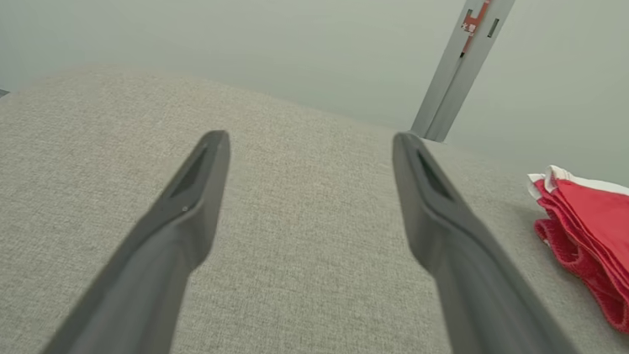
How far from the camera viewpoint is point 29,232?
0.248m

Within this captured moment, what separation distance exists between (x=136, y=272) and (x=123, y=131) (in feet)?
1.057

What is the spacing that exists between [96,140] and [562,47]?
0.775 metres

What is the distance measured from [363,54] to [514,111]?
318 millimetres

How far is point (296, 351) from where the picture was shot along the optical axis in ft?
0.777

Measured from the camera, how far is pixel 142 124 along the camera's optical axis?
0.368 meters

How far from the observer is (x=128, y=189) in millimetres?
295

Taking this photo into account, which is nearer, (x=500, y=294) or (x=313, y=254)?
(x=500, y=294)

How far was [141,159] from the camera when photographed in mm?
326

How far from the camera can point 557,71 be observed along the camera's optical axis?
0.756 m

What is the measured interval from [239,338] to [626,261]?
0.280 meters

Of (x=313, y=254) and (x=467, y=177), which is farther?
(x=467, y=177)

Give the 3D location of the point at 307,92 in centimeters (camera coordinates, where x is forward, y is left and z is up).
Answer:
(80.6, 1.4, 17.0)

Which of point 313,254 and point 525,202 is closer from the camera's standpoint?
point 313,254

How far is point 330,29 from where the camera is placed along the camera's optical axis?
0.735m

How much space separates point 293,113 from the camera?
46.9 cm

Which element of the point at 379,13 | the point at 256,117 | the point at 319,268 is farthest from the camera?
the point at 379,13

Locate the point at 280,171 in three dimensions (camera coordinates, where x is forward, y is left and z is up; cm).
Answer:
(35.9, 3.0, 0.6)

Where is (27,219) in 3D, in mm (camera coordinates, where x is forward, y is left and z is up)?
(255, 182, -27)

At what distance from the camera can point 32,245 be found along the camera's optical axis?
24.1 cm

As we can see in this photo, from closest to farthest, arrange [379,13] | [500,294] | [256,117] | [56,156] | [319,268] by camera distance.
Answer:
[500,294], [319,268], [56,156], [256,117], [379,13]

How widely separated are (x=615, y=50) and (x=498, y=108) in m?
0.222

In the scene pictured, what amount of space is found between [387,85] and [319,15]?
0.617 feet
